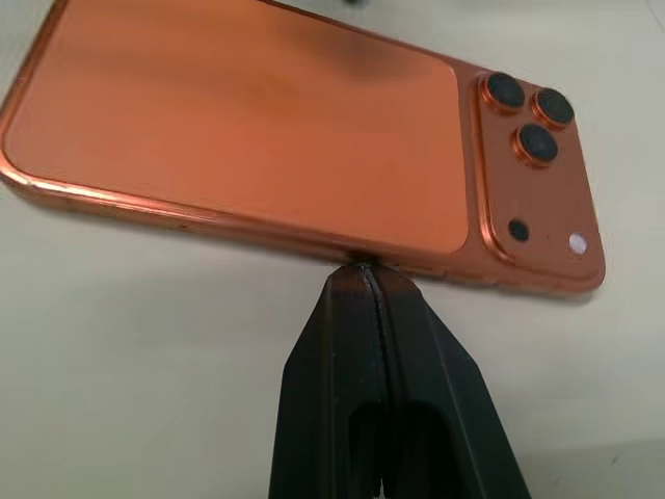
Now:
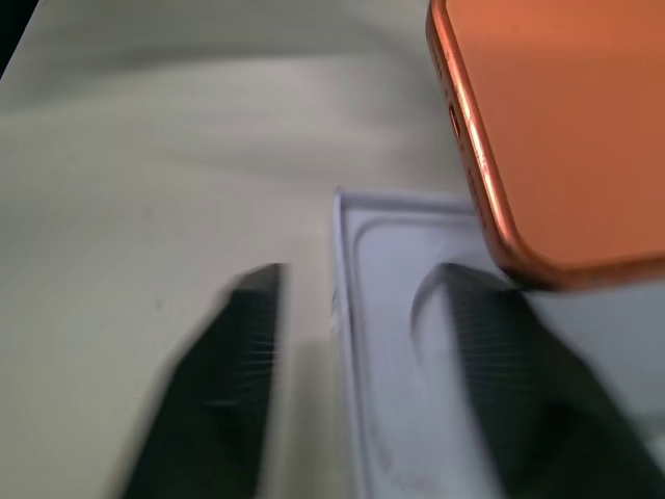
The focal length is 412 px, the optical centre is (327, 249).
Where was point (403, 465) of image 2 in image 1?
out of view
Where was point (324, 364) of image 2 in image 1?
out of view
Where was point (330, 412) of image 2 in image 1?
out of view
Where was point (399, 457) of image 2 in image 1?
out of view
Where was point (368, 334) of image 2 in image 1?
out of view
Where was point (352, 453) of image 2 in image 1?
out of view
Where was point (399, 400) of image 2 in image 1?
out of view
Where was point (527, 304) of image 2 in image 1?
on the gripper
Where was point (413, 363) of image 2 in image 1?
out of view
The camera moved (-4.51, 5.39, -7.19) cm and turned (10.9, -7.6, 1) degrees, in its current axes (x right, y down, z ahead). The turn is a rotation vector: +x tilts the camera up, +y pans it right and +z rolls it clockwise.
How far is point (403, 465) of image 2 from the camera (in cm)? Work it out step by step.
In image 1: out of view, so can't triangulate
Depth by eye: about 9.7 cm
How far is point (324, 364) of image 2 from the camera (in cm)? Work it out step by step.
In image 1: out of view, so can't triangulate
Depth by eye: about 10.8 cm
